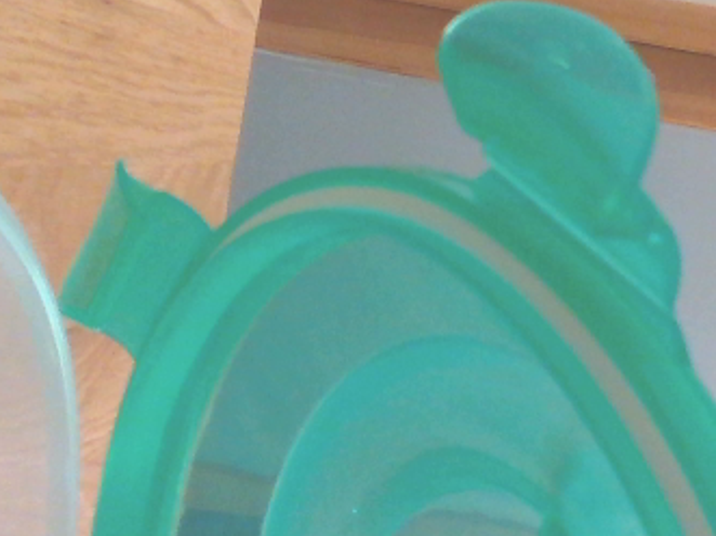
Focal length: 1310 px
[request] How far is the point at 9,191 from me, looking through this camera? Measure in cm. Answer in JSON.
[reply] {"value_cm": 35.1}
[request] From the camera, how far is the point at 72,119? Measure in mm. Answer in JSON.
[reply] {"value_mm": 372}
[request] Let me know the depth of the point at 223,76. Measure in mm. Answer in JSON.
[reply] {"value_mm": 477}
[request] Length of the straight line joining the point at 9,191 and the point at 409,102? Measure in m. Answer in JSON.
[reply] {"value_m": 1.730}
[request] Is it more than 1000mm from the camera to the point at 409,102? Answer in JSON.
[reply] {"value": true}
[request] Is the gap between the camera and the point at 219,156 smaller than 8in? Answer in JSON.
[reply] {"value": false}
